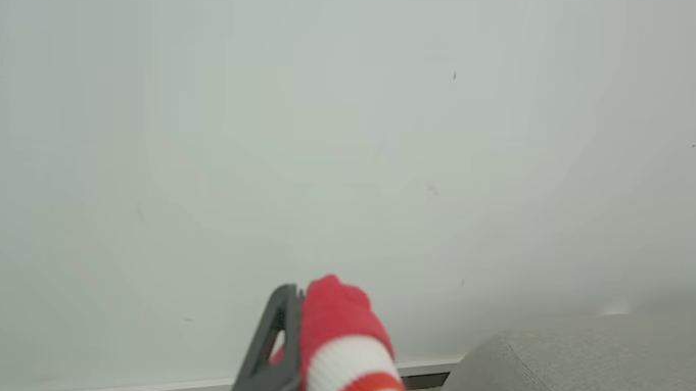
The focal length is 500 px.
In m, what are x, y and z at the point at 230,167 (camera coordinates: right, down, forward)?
(-0.155, -0.037, 0.656)

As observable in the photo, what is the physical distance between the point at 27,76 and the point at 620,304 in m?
1.177

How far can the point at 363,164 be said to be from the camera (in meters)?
0.733

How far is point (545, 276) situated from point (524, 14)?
19.58 inches

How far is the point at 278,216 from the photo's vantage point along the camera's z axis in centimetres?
71.4

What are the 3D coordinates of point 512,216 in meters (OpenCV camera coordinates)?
(0.282, 0.039, 0.890)

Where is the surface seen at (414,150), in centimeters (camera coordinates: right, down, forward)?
(9.6, -6.4, 75.8)

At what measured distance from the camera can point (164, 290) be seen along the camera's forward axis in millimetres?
686

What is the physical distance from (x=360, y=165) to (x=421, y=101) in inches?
4.78

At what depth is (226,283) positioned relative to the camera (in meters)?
0.723

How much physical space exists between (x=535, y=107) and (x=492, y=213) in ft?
0.587

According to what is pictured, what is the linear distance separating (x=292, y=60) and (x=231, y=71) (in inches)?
3.05

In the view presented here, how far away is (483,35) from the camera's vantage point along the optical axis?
726 millimetres

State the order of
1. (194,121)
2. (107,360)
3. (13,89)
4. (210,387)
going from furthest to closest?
(210,387) → (107,360) → (194,121) → (13,89)

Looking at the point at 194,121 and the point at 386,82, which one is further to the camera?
the point at 386,82

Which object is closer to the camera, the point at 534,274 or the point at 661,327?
the point at 661,327

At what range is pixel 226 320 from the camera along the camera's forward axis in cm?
74.9

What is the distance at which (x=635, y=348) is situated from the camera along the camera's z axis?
0.628m

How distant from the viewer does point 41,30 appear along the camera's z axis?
51.4cm

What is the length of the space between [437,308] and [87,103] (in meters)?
0.668

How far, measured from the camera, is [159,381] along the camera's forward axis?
74.8 centimetres

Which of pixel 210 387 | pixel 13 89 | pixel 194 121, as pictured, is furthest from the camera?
pixel 210 387

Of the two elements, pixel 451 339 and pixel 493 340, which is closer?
pixel 493 340
